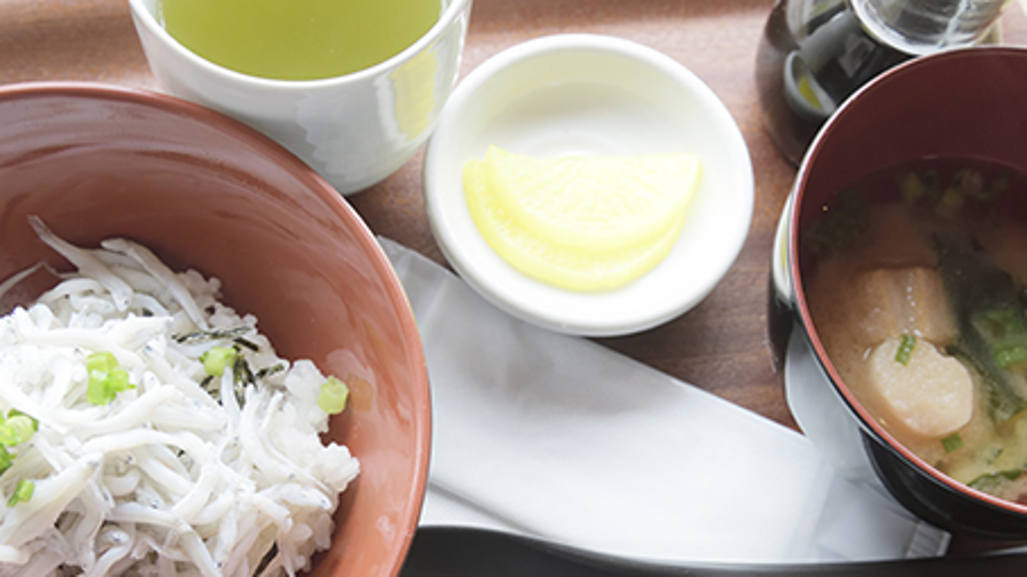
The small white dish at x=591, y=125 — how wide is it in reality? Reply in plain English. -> 3.5 inches wide.
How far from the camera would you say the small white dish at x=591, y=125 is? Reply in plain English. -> I'd estimate 13.8 inches.
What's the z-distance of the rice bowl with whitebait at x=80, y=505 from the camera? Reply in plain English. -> 10.3 inches.
